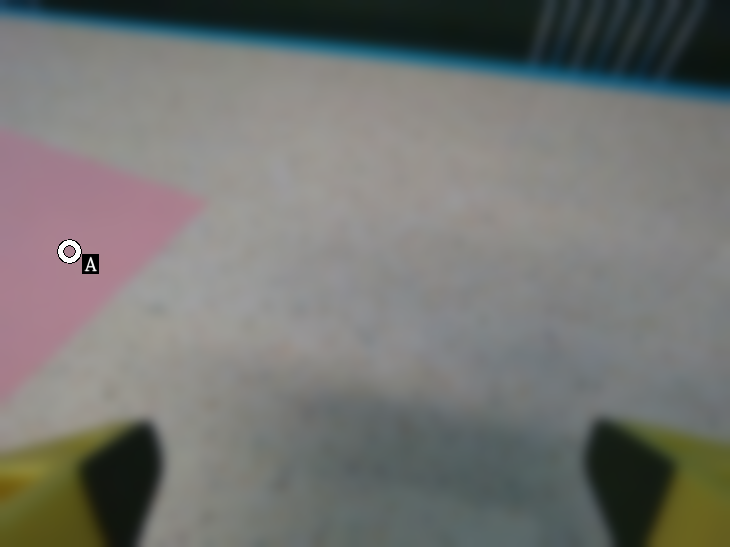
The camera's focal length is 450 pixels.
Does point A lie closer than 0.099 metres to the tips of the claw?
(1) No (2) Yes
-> 1
